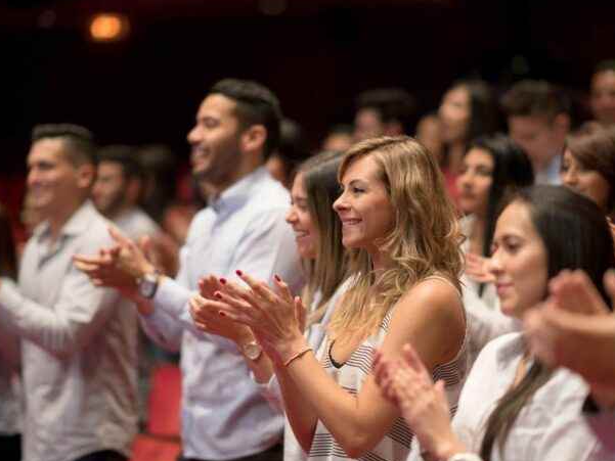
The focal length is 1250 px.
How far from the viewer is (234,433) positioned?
3441 millimetres

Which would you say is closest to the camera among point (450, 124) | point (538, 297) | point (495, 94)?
point (538, 297)

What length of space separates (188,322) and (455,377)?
1.02 metres

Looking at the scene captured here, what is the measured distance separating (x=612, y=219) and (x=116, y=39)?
6643mm

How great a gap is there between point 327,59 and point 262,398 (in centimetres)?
629

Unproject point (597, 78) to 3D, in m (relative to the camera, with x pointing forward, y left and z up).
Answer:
(5.96, -1.39, 0.73)

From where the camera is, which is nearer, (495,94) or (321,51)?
(495,94)

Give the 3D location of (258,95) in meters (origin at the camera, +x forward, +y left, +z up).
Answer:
(3.83, 0.15, 0.41)

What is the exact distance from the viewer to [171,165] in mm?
7577

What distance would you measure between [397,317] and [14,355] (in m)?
2.05

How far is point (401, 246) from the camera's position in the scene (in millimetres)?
2581

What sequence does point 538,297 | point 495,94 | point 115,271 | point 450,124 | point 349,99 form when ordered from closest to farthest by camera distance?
point 538,297 → point 115,271 → point 450,124 → point 495,94 → point 349,99

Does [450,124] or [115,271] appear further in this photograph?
[450,124]

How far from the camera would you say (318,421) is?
2.63m

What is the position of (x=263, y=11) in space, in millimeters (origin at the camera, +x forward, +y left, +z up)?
(9350, 330, 1643)

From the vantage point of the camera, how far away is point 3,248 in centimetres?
433

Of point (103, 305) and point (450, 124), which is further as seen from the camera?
point (450, 124)

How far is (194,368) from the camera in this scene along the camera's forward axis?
352 cm

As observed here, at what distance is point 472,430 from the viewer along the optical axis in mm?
2110

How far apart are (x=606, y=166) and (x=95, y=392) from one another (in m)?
1.66

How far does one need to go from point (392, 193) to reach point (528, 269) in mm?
601

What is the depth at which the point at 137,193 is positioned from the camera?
6413 mm

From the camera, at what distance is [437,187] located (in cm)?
262
